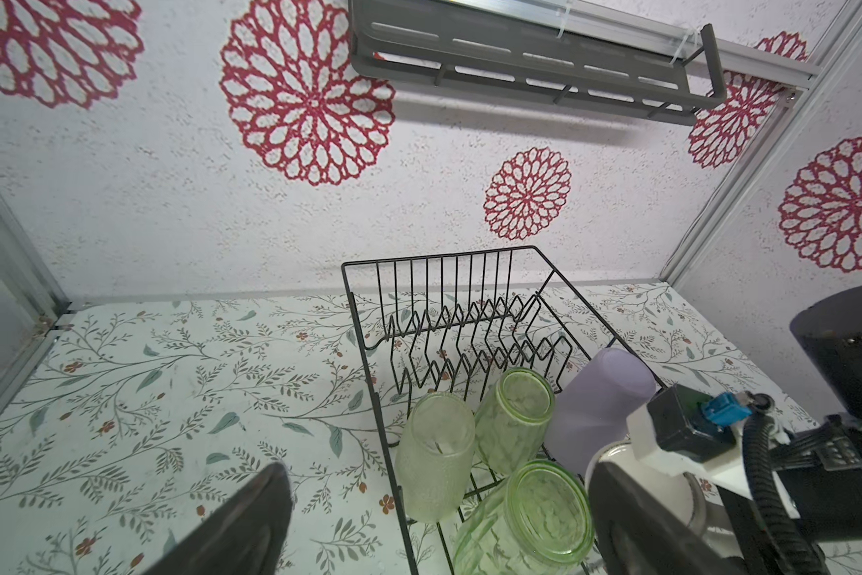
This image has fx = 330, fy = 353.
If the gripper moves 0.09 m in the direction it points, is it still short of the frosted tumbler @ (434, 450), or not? yes
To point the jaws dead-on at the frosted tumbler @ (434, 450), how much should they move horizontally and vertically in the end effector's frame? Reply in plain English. Shift 0.005 m to the left and 0.137 m down.
